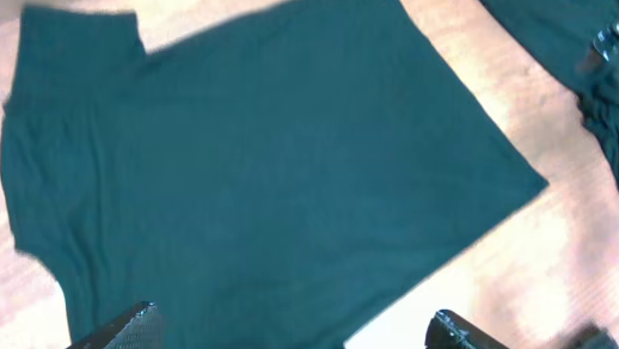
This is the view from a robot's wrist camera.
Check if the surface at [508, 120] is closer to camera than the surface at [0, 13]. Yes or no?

No

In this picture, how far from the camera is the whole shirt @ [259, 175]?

51.4 cm

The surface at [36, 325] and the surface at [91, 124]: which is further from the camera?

The surface at [91, 124]

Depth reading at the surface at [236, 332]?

46.0 cm

